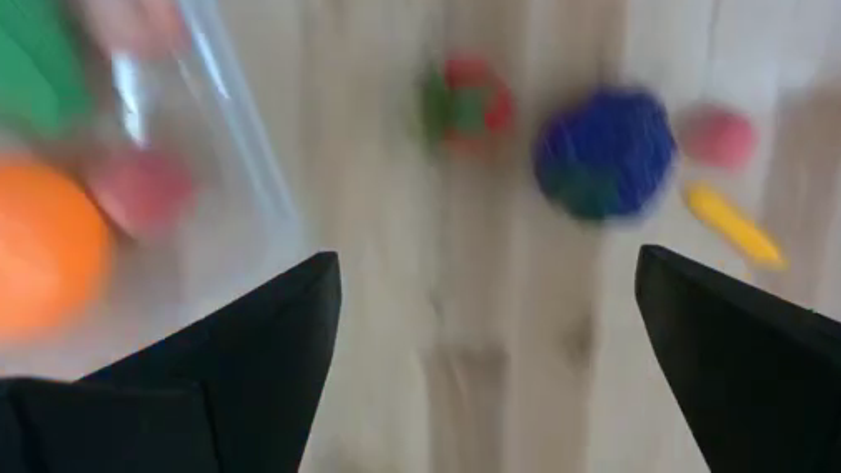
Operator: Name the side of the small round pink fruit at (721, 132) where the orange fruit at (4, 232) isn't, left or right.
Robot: Right.
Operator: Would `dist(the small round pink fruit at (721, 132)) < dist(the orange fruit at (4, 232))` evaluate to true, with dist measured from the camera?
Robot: No.
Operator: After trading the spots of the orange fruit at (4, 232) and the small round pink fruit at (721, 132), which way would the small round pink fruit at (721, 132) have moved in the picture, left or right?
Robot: Left.
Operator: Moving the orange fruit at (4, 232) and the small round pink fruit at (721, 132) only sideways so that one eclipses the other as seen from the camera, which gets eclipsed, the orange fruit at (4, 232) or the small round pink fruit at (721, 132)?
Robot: The small round pink fruit.
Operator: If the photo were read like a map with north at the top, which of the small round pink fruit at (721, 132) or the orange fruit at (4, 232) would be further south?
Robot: The orange fruit.
